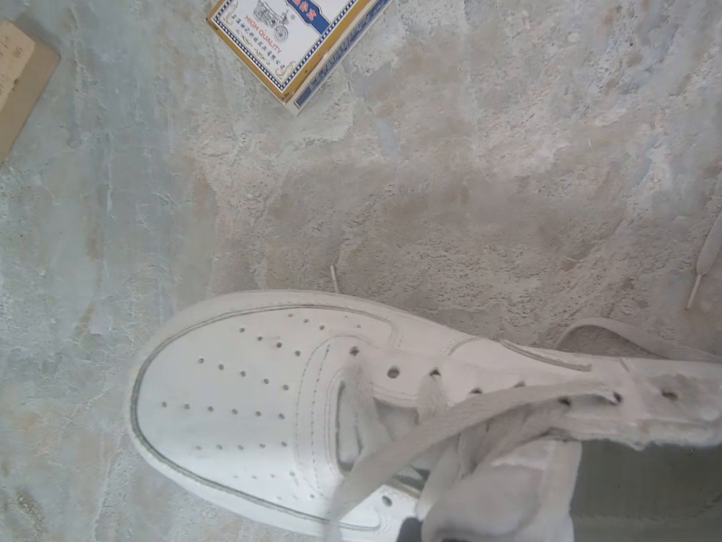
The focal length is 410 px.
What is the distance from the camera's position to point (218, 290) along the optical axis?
251 millimetres

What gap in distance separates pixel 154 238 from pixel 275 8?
0.443ft

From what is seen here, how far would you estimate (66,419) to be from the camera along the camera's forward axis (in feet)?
0.89

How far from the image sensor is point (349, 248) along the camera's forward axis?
0.23 meters

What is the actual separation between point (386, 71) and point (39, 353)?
255 mm

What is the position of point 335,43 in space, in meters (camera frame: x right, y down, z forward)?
(-0.011, -0.107, 0.218)

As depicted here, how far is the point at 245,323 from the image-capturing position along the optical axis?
7.18 inches

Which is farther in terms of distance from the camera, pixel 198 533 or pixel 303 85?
pixel 198 533

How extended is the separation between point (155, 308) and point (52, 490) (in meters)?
0.13

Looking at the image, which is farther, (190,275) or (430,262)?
(190,275)

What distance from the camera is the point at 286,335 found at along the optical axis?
6.71 inches

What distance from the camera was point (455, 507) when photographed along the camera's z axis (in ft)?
0.26

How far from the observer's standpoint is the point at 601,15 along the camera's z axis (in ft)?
0.65

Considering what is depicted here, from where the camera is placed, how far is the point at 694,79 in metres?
0.19

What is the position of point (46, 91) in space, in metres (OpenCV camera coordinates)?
(-0.174, -0.094, 0.272)

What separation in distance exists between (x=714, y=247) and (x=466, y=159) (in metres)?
0.14
